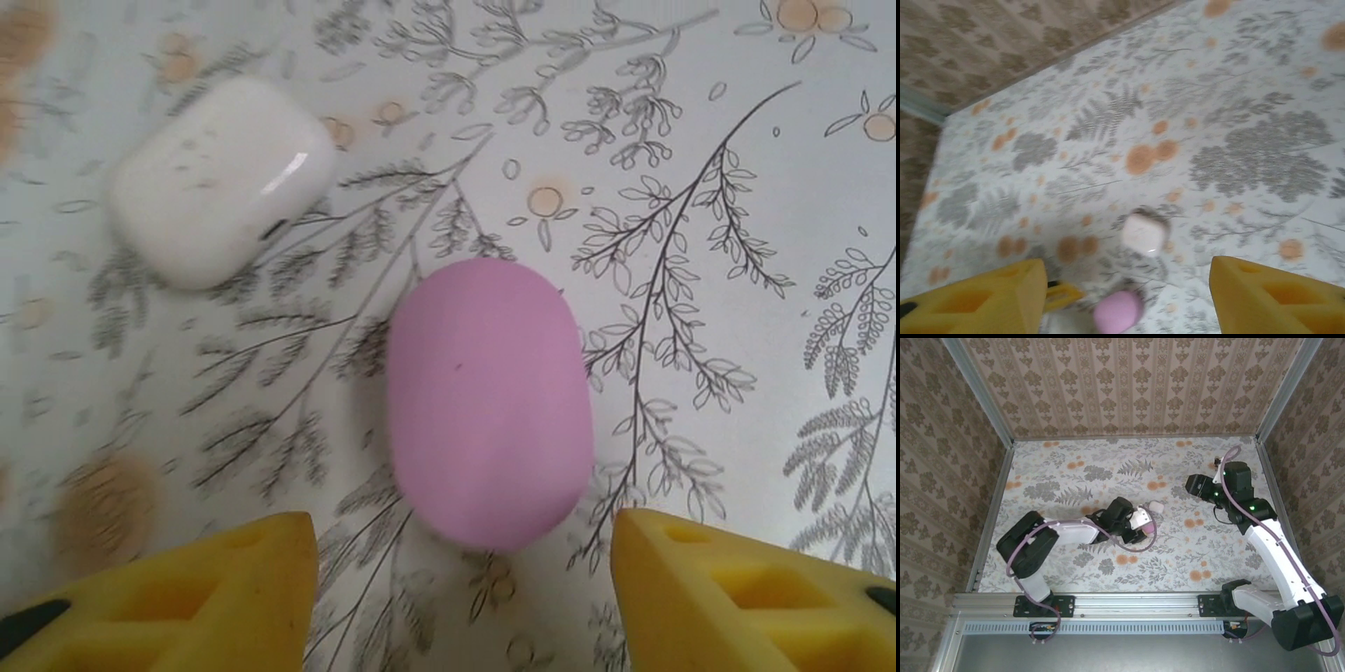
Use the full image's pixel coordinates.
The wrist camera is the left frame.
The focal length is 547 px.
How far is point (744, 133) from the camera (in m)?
0.146
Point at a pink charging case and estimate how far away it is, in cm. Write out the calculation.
Pixel: (488, 403)
Endpoints: (479, 258), (498, 549)
Size in pixels = √((498 - 479)² + (549 - 258)²) = 292 px
Real size ≈ 5.8 cm
Depth = focal length · real size / size in pixels = 547 · 5.8 / 292 = 10.9 cm
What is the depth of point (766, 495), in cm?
11.9
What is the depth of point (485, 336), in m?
0.107
